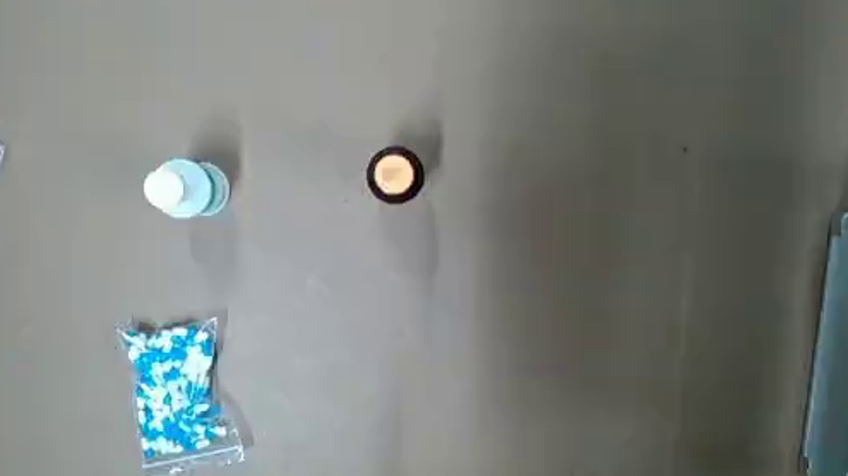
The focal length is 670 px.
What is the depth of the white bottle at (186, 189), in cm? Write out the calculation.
Real size: about 4.4 cm
Edge pixels: (186, 160), (186, 218)
Size in pixels = 218 - 160 = 58 px
Depth = focal length * real size / size in pixels = 670 * 4.4 / 58 = 50.8 cm
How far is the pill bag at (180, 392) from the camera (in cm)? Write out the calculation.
Real size: about 13.1 cm
Edge pixels: (168, 325), (194, 465)
Size in pixels = sqrt((194 - 168)^2 + (465 - 325)^2) = 142 px
Depth = focal length * real size / size in pixels = 670 * 13.1 / 142 = 61.8 cm
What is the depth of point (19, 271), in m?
0.587
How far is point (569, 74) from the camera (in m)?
0.571
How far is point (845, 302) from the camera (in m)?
0.543
